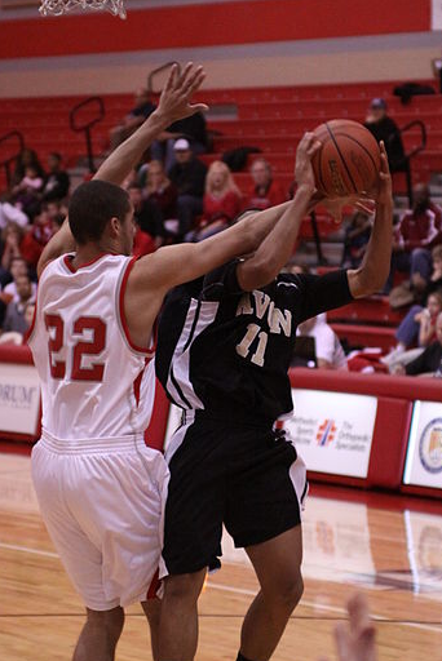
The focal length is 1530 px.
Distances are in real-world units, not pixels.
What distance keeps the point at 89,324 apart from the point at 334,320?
12092 millimetres

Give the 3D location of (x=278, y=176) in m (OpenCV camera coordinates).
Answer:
(0.72, -1.93, 19.11)

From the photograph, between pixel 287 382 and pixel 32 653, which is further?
pixel 32 653

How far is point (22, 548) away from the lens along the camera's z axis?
9.94 meters

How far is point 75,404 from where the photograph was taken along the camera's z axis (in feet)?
16.5

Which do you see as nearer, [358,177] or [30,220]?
[358,177]

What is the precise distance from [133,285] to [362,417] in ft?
25.1

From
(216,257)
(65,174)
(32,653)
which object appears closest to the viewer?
(216,257)

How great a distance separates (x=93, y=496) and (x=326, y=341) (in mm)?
8397

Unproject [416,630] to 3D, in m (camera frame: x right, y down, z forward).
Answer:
(1.01, 1.55, 7.88)

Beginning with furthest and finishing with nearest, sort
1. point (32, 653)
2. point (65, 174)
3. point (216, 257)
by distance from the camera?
point (65, 174), point (32, 653), point (216, 257)

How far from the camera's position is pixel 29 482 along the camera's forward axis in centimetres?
1271

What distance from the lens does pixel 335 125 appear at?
218 inches

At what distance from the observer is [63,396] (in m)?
5.04

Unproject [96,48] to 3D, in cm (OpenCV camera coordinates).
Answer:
(-206, -467, 2521)

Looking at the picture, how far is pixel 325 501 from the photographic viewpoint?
38.9 feet

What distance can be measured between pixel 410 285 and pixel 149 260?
10.5 meters

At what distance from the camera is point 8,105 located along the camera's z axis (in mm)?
25838

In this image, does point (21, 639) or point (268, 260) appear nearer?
point (268, 260)

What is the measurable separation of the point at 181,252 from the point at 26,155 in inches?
665

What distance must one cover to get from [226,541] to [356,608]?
8.32 meters

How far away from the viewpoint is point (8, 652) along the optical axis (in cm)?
725

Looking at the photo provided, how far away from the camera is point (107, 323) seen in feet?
16.3
